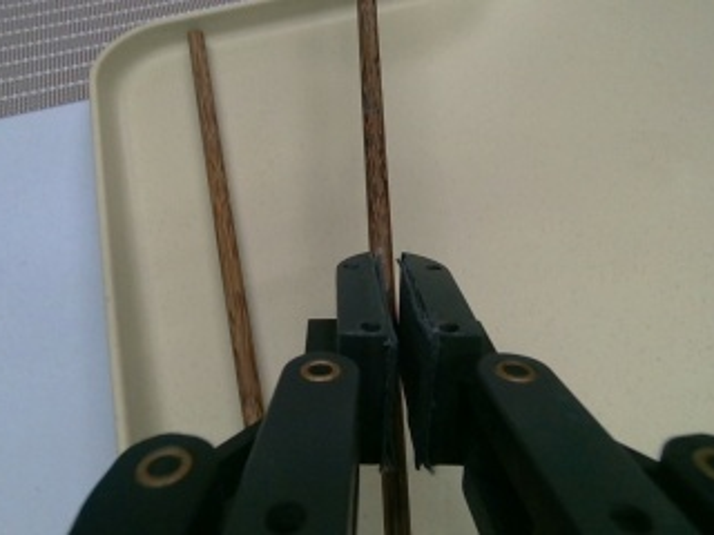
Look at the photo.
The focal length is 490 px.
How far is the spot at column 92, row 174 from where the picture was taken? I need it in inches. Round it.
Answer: 7 inches
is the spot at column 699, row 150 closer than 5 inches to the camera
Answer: No
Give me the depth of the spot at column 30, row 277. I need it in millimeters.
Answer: 153 millimeters
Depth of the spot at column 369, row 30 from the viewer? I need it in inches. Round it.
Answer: 6 inches
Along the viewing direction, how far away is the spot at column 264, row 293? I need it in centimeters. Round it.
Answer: 15 centimeters
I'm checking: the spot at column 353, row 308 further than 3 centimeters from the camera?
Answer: Yes
